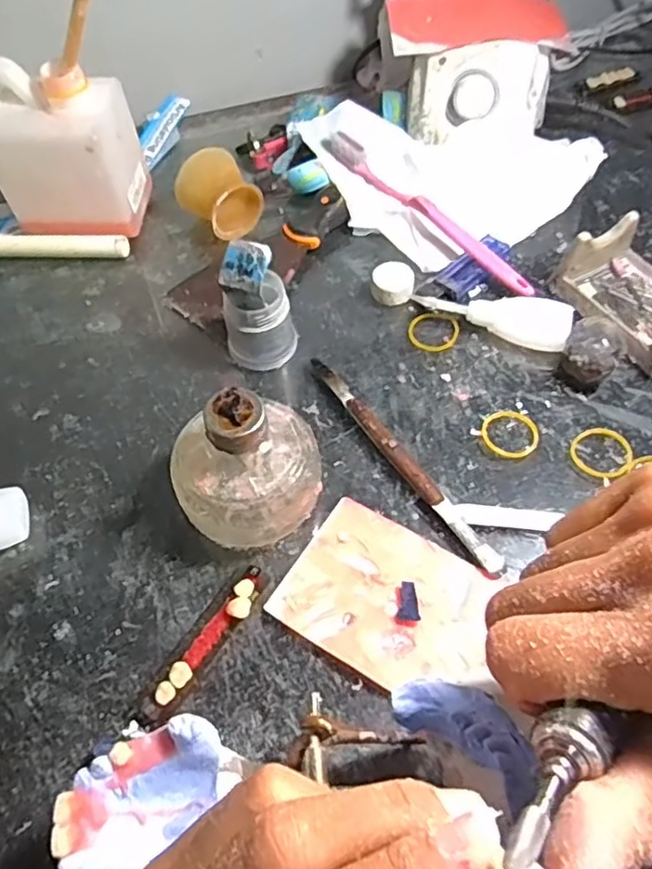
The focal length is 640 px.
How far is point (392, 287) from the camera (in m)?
0.430
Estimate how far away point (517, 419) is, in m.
0.371
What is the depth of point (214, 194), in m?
0.455
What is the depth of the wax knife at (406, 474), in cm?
36.5
